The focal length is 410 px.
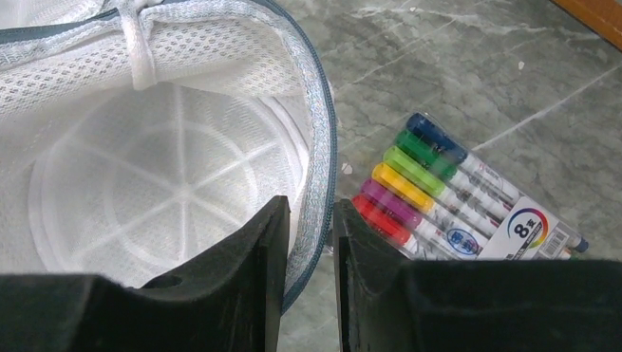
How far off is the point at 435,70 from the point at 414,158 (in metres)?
0.059

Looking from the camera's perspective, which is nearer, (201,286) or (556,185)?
(201,286)

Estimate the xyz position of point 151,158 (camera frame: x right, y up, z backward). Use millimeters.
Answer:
(-97, 11, -255)

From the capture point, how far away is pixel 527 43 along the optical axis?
0.256 meters

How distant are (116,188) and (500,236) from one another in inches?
9.33

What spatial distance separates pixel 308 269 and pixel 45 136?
13.2 cm

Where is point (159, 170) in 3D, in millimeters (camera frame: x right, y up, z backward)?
(-93, 4, -257)

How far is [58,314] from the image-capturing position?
0.108ft

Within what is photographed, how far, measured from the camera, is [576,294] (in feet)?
0.105

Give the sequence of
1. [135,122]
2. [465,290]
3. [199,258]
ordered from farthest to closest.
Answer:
1. [135,122]
2. [199,258]
3. [465,290]

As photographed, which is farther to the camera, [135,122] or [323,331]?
[323,331]

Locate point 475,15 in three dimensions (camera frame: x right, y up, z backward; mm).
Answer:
(106, 103, -255)

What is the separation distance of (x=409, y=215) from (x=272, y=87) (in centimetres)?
12.4

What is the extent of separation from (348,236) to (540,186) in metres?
0.216

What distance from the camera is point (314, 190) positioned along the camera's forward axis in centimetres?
14.7

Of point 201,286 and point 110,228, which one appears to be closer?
point 201,286

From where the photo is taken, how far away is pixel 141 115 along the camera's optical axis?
249 mm

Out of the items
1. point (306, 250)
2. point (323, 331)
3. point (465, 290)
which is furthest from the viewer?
point (323, 331)

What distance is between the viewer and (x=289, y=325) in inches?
10.78

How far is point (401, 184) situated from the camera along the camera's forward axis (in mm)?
253

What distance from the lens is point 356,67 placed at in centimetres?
25.9

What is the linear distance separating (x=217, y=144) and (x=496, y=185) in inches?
6.93

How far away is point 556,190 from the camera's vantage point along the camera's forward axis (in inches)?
10.42
